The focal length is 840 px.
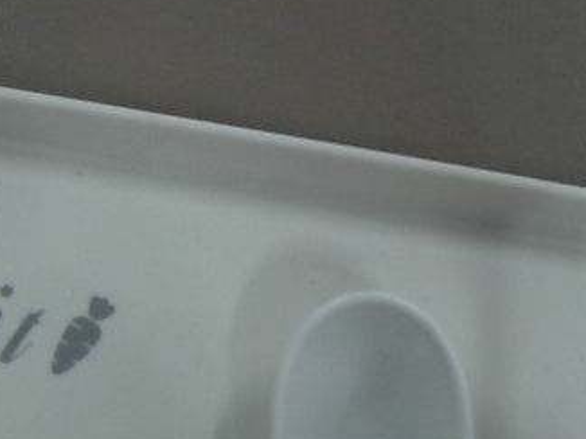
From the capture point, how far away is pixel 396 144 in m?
0.184

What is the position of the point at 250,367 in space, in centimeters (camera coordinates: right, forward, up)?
(-0.8, 16.9, -3.0)

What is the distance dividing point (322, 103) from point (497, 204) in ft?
0.146

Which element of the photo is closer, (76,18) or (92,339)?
(92,339)

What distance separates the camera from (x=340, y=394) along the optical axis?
160mm

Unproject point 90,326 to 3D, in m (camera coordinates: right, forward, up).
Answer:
(-0.041, 0.172, -0.022)

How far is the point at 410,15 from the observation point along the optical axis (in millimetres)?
192

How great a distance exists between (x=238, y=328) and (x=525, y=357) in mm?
59

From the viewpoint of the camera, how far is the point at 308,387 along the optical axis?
0.160 m

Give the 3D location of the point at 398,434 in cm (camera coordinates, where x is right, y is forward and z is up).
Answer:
(2.0, 15.8, -4.1)

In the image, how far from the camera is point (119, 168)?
180 mm

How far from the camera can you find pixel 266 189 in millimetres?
178

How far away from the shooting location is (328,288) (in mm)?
174

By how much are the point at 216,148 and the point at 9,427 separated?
0.069 m

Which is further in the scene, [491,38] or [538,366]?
[491,38]

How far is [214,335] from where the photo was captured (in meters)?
0.171

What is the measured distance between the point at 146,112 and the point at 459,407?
0.087 m

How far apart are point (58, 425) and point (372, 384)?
0.204 feet

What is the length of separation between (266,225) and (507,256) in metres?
0.051

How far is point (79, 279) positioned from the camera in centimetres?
17.5

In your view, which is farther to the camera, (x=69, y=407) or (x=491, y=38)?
(x=491, y=38)
